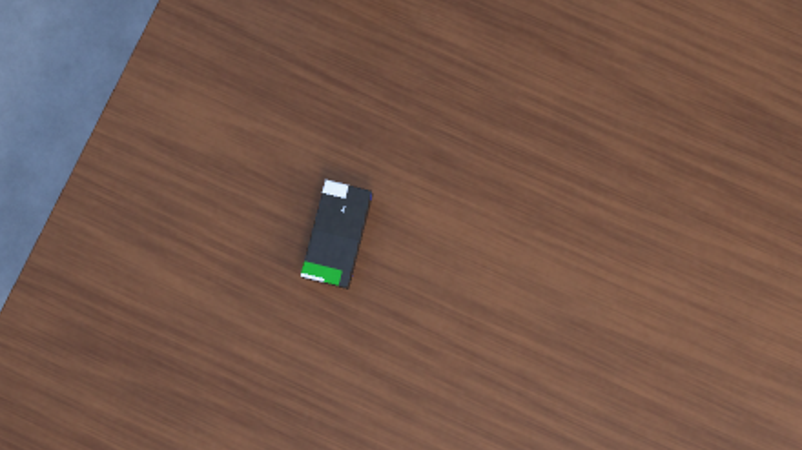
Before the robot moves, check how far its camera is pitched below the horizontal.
82 deg
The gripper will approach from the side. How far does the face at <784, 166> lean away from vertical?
90 deg
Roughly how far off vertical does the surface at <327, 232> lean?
90 deg
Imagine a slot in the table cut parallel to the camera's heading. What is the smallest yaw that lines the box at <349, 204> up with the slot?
16 deg
